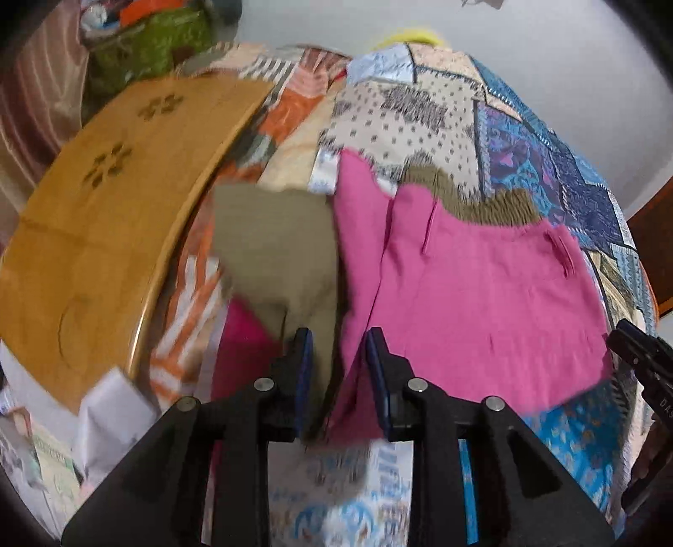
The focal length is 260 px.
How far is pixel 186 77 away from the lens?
0.303 m

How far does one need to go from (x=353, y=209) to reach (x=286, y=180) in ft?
0.330

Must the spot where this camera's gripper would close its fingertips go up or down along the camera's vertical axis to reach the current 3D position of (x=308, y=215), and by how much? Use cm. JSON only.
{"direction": "up", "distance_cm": 6.4}

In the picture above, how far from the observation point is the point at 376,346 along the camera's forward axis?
0.097 metres

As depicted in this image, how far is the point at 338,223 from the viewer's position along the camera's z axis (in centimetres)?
13.6

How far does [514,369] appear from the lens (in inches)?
4.45

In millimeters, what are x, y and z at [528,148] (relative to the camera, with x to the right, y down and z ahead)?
(307, -196, 295)

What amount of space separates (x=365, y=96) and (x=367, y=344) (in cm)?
30.8

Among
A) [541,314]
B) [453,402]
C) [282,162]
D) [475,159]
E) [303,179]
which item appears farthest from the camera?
[475,159]

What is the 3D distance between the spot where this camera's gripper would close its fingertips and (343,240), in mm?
50

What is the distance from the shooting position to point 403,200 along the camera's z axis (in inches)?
6.16

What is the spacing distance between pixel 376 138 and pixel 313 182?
0.100 meters

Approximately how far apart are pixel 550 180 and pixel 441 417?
1.452 feet

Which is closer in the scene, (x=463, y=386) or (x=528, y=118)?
(x=463, y=386)

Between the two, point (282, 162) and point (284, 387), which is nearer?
point (284, 387)

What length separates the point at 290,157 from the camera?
0.231 metres

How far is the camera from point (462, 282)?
0.141m

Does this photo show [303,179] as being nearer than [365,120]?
Yes

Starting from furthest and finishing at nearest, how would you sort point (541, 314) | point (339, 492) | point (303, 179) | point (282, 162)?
1. point (282, 162)
2. point (303, 179)
3. point (541, 314)
4. point (339, 492)

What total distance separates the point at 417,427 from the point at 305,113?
0.488m

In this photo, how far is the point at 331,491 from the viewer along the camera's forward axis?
10.4 centimetres

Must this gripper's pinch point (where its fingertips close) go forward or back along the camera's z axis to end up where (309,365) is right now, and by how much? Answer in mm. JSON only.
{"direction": "back", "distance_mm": 38}

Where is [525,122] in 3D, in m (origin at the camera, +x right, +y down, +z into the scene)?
(0.334, -0.262, 0.308)

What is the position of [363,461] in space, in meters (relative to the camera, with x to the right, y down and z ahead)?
(0.015, 0.112, 0.121)

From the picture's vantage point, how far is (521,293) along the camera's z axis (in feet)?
0.471

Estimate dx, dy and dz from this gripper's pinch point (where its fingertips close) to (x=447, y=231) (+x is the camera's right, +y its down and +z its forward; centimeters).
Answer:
(7.2, -6.1, 2.6)

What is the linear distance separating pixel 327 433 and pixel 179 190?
9.09 inches
